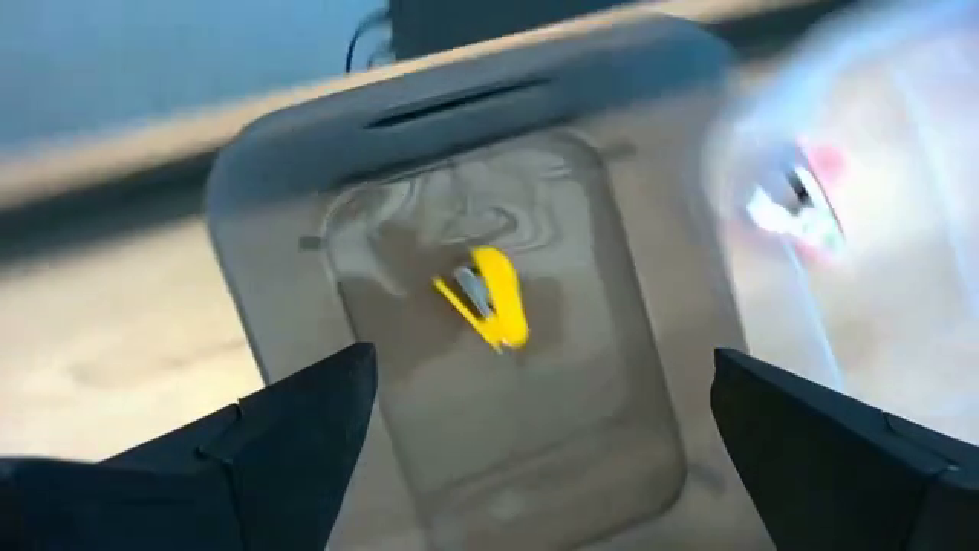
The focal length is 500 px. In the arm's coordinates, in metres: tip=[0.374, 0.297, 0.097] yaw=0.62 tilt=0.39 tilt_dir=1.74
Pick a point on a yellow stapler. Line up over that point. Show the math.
Yellow stapler: at (488, 300)
Going straight down, the gripper lands at: (484, 331)
Gap right in the image ≈ 0.001 m
Gap up in the image ≈ 0.012 m
Image right, in the arm's axes = (cos(yaw), sin(yaw)) = (cos(0.62), sin(0.62)) = (0.814, 0.581)
Image up, in the arm's axes = (-sin(yaw), cos(yaw)) = (-0.581, 0.814)
Move = gap right × image right + gap up × image up = 0.001 × (0.814, 0.581) + 0.012 × (-0.581, 0.814) = (-0.006, 0.010) m
New position = tip + move = (0.374, 0.297) + (-0.006, 0.010) = (0.368, 0.307) m
Distance to move = √((-0.006)² + 0.010²) = 0.012 m
Lined up before the move (within 0.02 m)? 0.012 < 0.02, so yes
